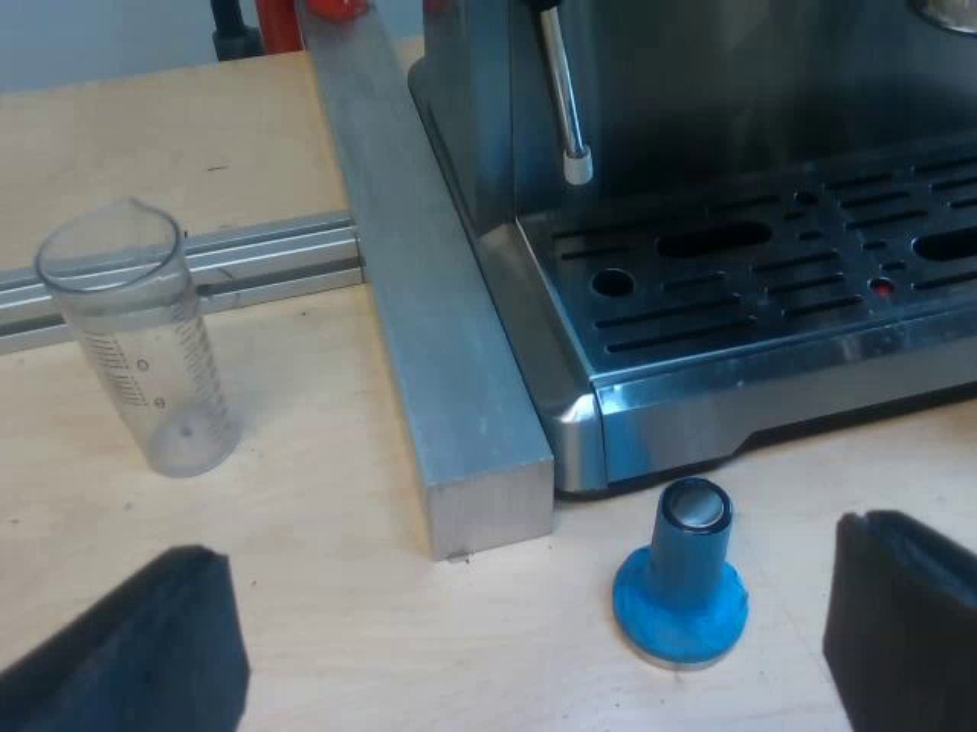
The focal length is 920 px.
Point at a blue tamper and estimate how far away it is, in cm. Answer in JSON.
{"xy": [683, 587], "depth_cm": 32.5}
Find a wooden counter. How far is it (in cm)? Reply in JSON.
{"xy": [321, 517], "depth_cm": 39.2}
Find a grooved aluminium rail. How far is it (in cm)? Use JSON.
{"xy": [261, 261], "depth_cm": 47.9}
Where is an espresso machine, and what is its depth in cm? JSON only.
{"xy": [735, 382], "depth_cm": 37.3}
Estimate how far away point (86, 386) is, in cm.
45.3
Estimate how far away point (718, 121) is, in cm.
44.0
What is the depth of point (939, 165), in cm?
46.3
